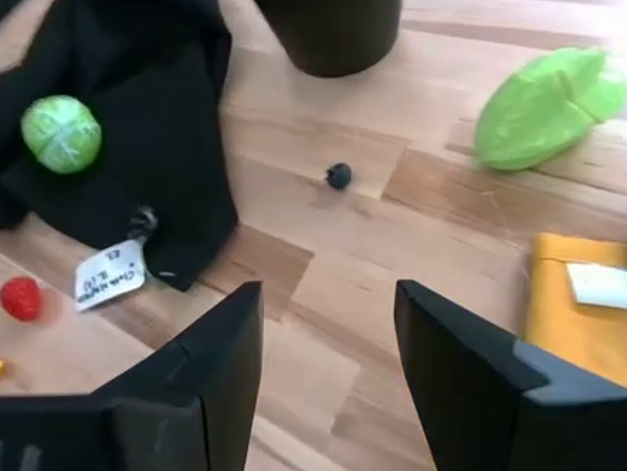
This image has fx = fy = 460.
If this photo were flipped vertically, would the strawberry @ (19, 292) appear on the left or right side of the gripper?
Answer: left
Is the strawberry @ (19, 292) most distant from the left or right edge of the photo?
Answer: right
